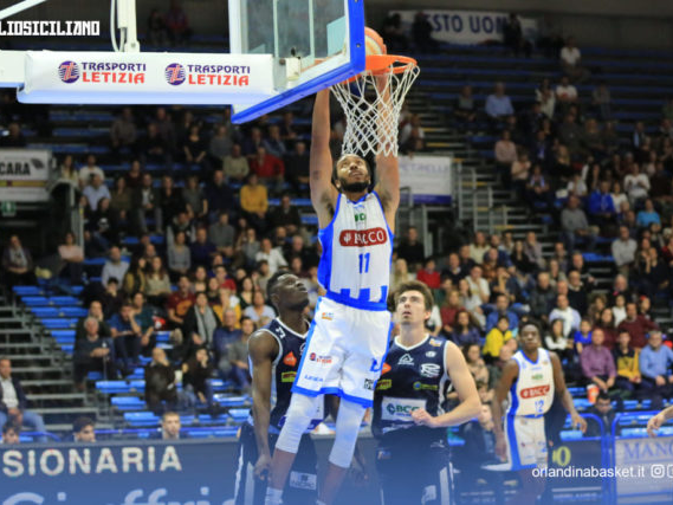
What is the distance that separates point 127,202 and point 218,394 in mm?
5939

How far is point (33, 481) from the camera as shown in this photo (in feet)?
33.8

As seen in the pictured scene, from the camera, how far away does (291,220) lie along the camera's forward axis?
18281 millimetres

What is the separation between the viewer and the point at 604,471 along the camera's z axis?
1163cm

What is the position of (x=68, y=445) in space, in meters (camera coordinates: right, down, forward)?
(-2.39, 1.72, 10.68)

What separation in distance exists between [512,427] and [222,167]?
9.63m

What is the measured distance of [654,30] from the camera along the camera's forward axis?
29190 mm

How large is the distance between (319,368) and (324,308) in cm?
40

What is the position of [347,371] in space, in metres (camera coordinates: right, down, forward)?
(0.07, 0.77, 7.71)

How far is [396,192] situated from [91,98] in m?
2.03

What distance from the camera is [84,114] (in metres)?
21.3

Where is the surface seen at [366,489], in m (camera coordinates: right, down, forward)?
(0.24, 1.95, 9.82)

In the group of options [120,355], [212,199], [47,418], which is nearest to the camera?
[47,418]

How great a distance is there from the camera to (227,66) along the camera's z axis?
7.43 meters

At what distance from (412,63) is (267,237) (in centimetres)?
1015

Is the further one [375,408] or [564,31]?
[564,31]

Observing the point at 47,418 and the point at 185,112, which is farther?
the point at 185,112

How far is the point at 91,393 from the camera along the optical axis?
1348 cm

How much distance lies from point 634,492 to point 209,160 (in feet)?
34.8

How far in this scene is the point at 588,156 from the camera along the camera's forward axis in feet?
74.7

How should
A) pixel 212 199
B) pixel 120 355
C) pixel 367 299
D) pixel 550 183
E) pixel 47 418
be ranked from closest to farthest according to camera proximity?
pixel 367 299
pixel 47 418
pixel 120 355
pixel 212 199
pixel 550 183

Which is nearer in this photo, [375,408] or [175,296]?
[375,408]

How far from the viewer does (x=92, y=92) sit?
721cm
